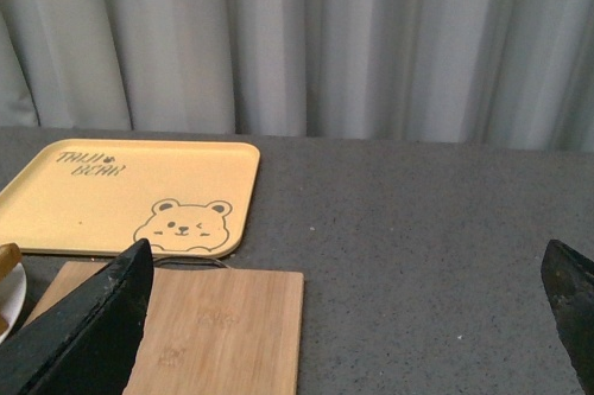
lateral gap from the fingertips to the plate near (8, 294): 26.9 cm to the left
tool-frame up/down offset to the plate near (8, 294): 25.8 cm down
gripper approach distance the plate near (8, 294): 22.1 cm
